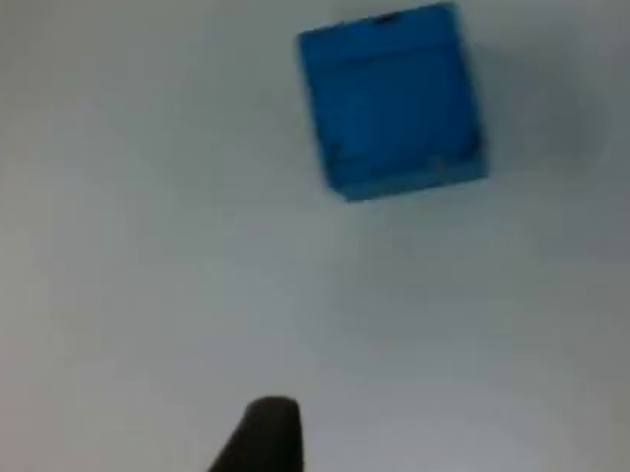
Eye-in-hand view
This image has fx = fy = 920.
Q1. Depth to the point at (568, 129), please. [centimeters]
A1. 31.1 cm

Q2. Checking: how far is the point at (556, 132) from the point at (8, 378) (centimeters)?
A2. 21.4 cm

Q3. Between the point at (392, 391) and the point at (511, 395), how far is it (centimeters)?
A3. 3.9 cm

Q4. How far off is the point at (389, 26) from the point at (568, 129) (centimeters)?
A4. 7.7 cm

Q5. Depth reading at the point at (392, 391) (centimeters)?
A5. 31.5 cm

